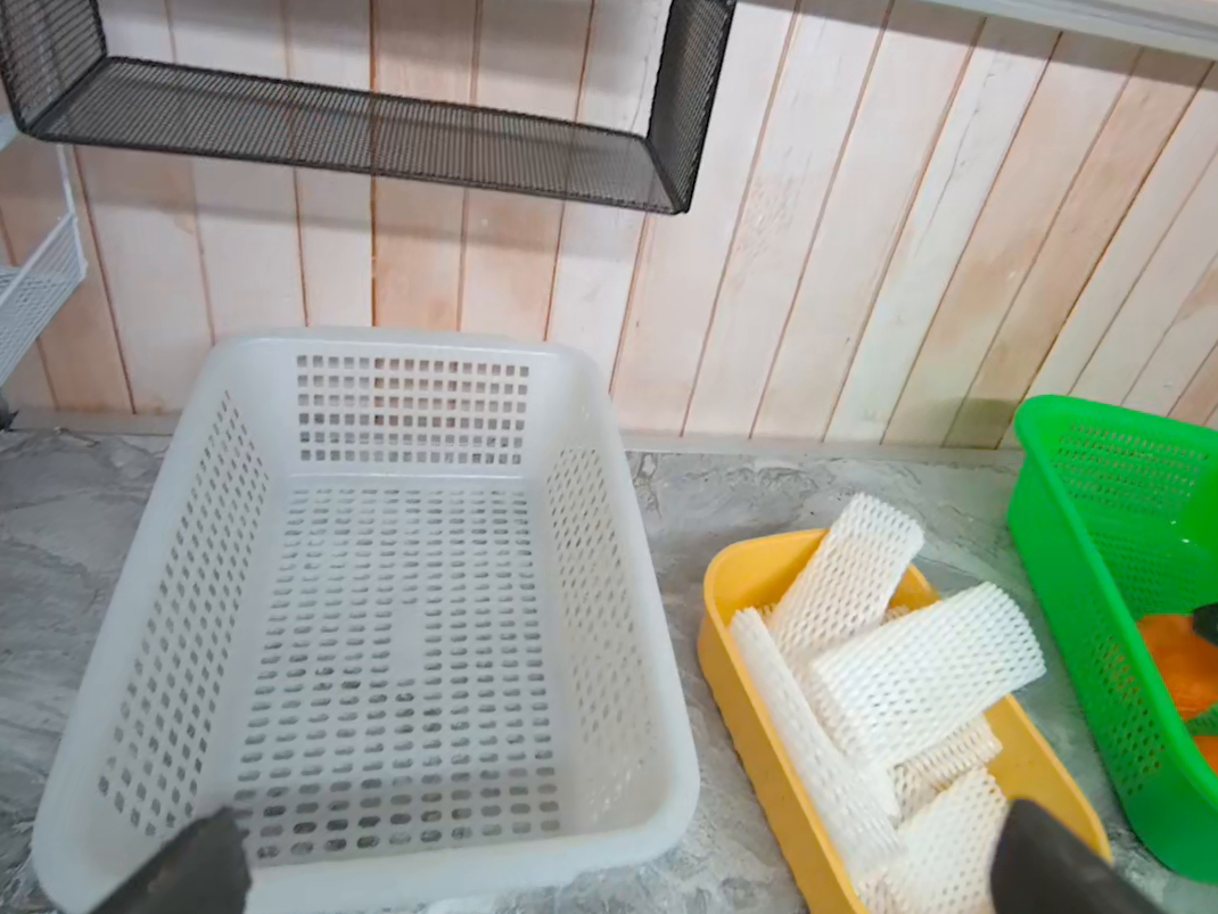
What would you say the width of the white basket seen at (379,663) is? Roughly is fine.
263 mm
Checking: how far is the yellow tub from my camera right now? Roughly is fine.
516 mm
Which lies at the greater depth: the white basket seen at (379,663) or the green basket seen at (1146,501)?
the green basket
